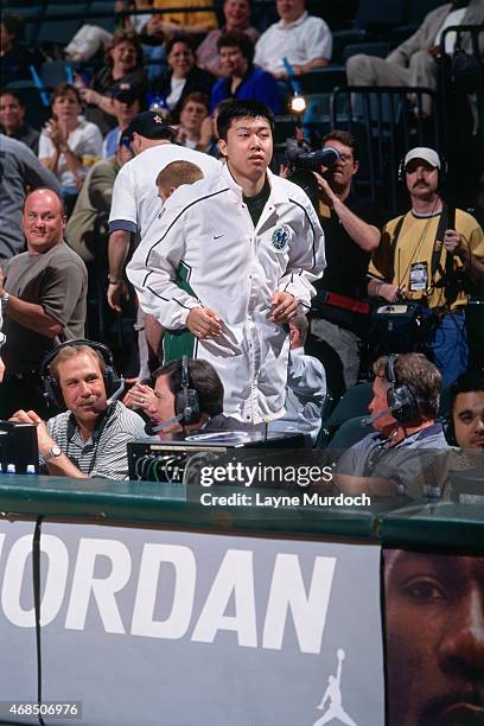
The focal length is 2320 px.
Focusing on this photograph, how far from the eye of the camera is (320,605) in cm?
559

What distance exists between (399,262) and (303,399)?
1.07 m

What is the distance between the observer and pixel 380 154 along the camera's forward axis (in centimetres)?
1165

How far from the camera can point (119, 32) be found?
52.8 feet

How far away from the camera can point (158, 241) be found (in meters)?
8.65

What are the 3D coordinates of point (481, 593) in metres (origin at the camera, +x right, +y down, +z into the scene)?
(0.55, 0.53, 5.34)

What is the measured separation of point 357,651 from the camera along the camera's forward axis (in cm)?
552

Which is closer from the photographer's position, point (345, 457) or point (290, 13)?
point (345, 457)

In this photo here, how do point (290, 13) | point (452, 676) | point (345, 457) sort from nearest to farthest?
point (452, 676)
point (345, 457)
point (290, 13)

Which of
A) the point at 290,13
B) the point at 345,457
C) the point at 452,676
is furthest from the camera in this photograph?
the point at 290,13

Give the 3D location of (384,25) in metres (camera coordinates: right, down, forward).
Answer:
(0.98, -2.33, 15.99)

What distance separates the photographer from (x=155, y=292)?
28.2 feet

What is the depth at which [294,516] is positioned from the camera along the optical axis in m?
5.65

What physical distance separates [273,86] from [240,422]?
14.7 feet

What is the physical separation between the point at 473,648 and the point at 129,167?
4934 mm

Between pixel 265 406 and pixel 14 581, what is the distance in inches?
103

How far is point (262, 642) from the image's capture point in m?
5.71

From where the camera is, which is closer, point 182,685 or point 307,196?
point 182,685

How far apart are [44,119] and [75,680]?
10.8m

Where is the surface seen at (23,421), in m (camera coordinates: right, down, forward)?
(-0.68, 0.18, 7.24)

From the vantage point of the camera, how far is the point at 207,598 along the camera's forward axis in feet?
19.2

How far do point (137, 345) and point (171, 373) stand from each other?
260 centimetres
